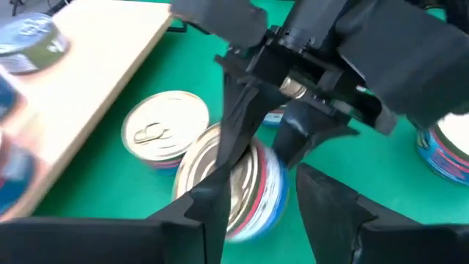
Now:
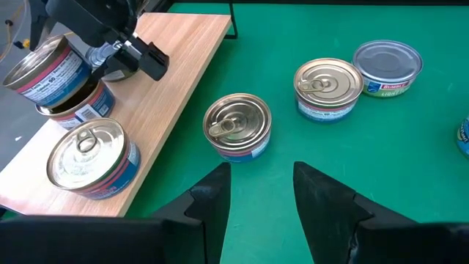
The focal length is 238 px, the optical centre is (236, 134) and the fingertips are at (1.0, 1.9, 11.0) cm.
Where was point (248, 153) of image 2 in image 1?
[177, 164]
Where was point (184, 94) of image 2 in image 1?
[109, 92]
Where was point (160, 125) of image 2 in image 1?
[71, 129]
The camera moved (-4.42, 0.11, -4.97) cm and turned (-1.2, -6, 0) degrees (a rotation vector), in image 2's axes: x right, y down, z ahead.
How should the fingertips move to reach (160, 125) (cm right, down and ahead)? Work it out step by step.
Match in image 1: (71, 129)
Lens distortion: small
Without the rotation = (71, 129) rotated by (1.2, 6, 0) degrees = (105, 124)
Parallax in x = 105 - 160 = -55 px
Pixels from centre = 105 - 236 = -131 px
Depth = (focal length × move right - pixels from centre × move ahead) / parallax = (238 × (-4.42) - (-131) × (-4.97)) / (-55) = (-1051.96 - 651.07) / (-55) = -1703.03 / (-55) = 31.0 cm
Right of the camera = (x - centre x) × depth / focal length = (160 - 236) × 31.0 / 238 = -9.9 cm
Down from the camera = (y - centre y) × depth / focal length = (125 - 134) × 31.0 / 238 = -1.2 cm
From the fingertips = (right, down, depth) - fingertips = (-9.9, -1.2, 31.0) - (1.0, 1.9, 11.0) = (-10.9, -3.1, 20.0) cm
Is that point where the fingertips would close? no
